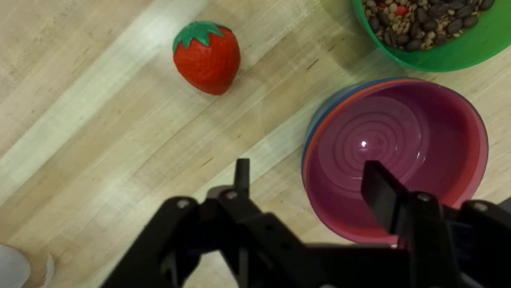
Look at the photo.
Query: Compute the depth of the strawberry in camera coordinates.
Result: Around 18.4 cm.
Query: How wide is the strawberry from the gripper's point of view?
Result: 4.5 cm, roughly.
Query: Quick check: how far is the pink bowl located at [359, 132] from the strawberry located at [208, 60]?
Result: About 13.4 cm, straight-line.
